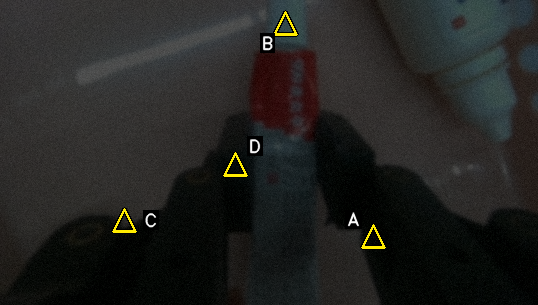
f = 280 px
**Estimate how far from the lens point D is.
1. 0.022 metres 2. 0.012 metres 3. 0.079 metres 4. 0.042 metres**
3. 0.079 metres

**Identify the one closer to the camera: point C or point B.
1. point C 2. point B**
2. point B

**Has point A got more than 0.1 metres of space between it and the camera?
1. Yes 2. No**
2. No

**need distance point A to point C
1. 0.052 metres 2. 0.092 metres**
2. 0.092 metres

